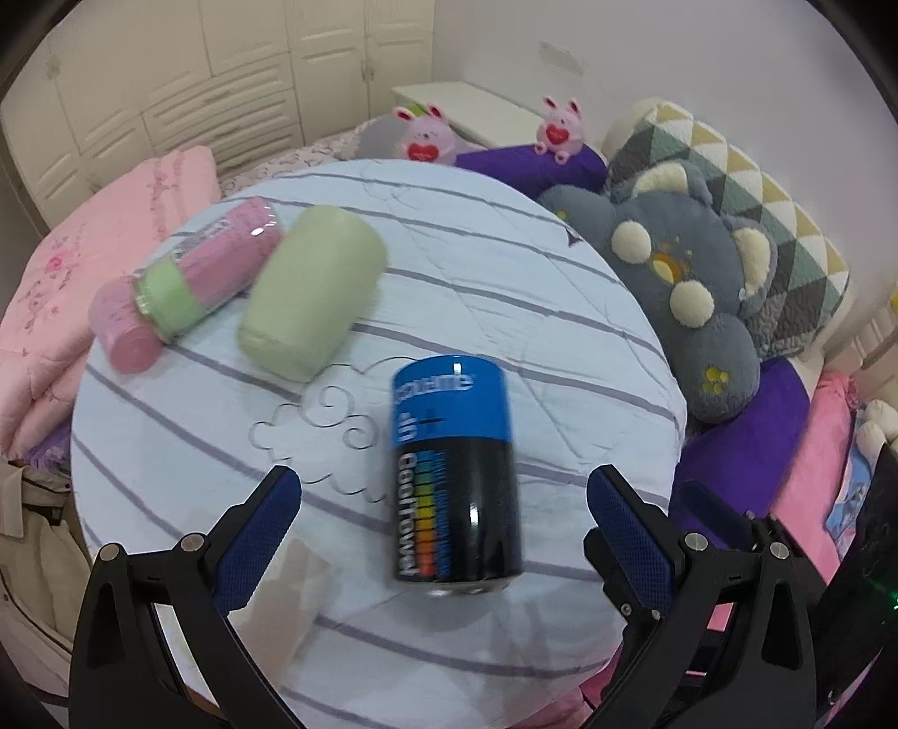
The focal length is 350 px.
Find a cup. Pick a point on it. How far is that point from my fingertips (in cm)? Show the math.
Where the fingertips would meet: at (441, 459), depth ≈ 13.1 cm
Cup: at (454, 477), depth ≈ 14.0 cm
Ahead = object depth − fingertip depth = 14.0 − 13.1 = 0.9 cm
Right of the fingertips ≈ 0.6 cm
Down from the fingertips ≈ 1.0 cm
Total distance = √(ahead² + right² + down²) = √(0.9² + 0.6² + 1.0²) = 1.5 cm
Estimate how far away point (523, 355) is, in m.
0.239
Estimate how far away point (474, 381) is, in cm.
16.1
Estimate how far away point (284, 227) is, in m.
0.300
